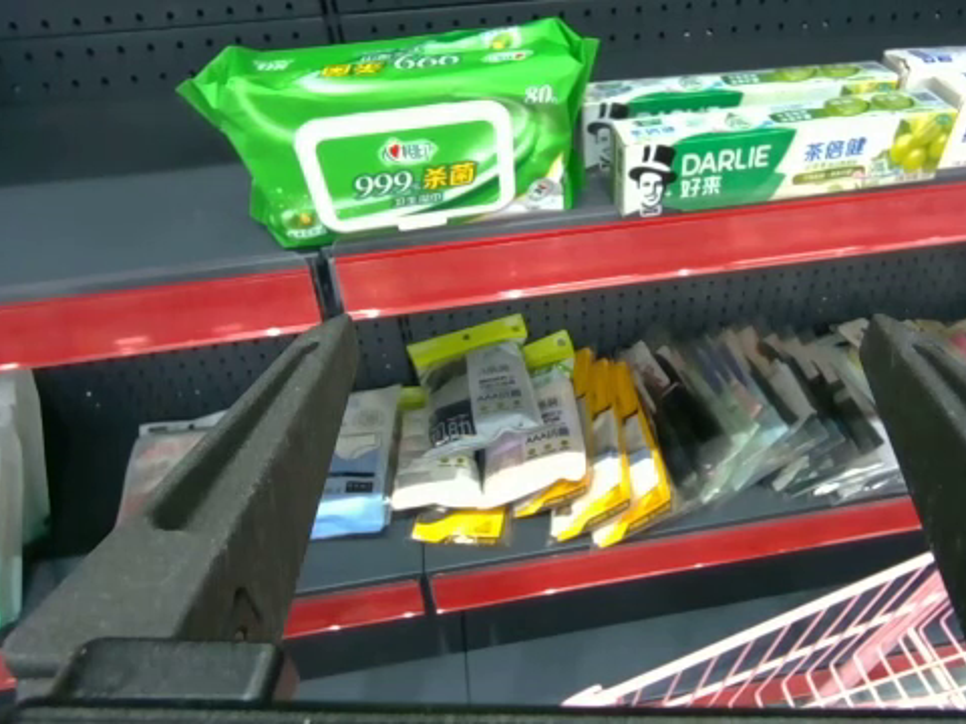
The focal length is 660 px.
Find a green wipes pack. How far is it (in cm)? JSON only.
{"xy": [397, 131], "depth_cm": 37.4}
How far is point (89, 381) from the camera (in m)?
0.817
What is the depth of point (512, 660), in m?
1.054
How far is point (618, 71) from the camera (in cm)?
62.6
